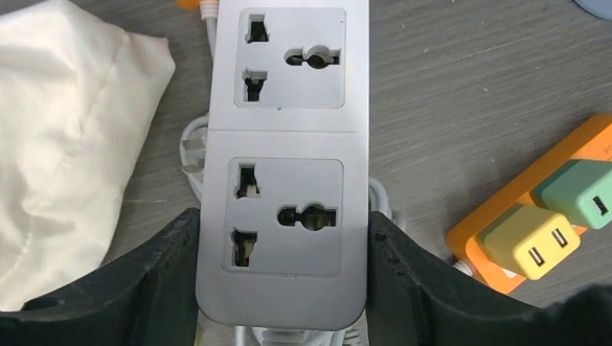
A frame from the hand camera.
Depth-wise, which is further back, the spot at pixel (544, 300) or the spot at pixel (97, 315)?
Answer:
the spot at pixel (544, 300)
What's the distance to the spot at pixel (358, 341) from the camera position?
Answer:
33.8 centimetres
The spot at pixel (113, 264) or the spot at pixel (602, 67): which one is nearer the camera?
Answer:
the spot at pixel (113, 264)
Work out how far the spot at pixel (455, 281) is from the camera's viewpoint.
Answer:
8.8 centimetres
Tell me the distance from the viewpoint to the spot at pixel (519, 224).
Answer:
28.7 centimetres
How far from the spot at pixel (358, 341) is the spot at pixel (455, 281)?
Answer:
27.1 centimetres
